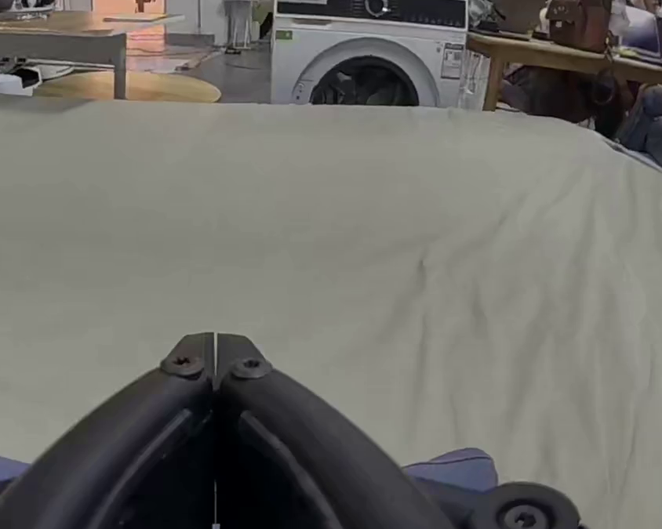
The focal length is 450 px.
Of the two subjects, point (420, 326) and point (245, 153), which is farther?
point (245, 153)

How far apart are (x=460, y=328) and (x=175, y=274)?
9.60 inches

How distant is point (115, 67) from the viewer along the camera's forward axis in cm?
106.9

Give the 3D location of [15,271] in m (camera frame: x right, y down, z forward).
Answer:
(-0.272, 0.021, 0.328)

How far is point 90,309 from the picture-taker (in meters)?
0.32

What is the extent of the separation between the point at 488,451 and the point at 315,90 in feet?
3.89

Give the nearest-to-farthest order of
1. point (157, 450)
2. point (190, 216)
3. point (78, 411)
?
point (157, 450) < point (78, 411) < point (190, 216)

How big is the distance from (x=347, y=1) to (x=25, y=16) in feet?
3.17

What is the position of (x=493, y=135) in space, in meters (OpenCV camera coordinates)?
(0.342, -0.240, 0.865)

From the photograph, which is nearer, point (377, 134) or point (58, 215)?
point (58, 215)

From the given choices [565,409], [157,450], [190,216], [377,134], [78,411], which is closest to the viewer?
[157,450]

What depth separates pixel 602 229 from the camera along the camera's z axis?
0.54 m

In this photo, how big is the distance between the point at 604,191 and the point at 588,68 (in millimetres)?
865

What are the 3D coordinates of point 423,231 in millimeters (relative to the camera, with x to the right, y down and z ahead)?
(103, -33, 494)

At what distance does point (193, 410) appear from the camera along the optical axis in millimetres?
81

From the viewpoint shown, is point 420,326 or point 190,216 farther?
point 190,216

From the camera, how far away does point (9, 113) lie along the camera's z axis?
27.81 inches

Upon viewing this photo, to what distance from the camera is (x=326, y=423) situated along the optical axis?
0.259 feet

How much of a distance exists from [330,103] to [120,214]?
994 millimetres

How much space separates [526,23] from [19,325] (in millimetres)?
1833

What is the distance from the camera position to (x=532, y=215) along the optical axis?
555 millimetres

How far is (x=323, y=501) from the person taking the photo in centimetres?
6.7

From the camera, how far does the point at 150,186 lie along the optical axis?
51.3cm
